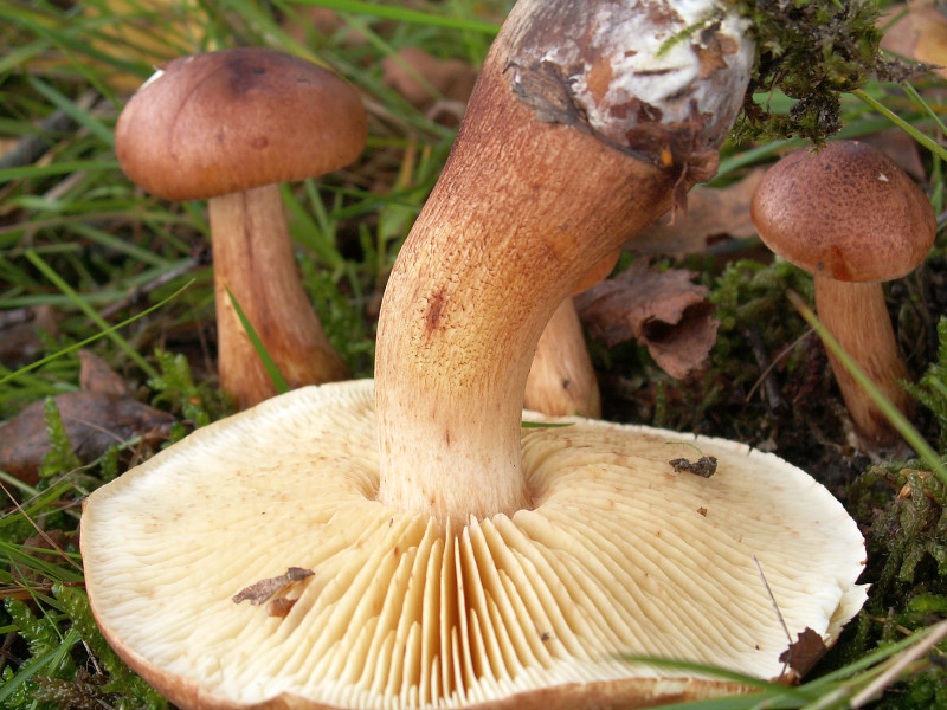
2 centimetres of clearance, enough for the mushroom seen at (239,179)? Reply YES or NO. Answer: NO
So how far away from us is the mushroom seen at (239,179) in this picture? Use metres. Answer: Its depth is about 0.180 metres.
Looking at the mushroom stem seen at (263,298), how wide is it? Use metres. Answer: Close to 0.014 metres.
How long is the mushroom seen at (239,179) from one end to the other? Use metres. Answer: Looks like 0.050 metres.
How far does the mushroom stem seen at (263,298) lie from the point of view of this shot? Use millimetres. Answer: The mushroom stem seen at (263,298) sits about 202 millimetres away.
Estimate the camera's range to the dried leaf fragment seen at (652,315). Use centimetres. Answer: Roughly 19.0 centimetres.
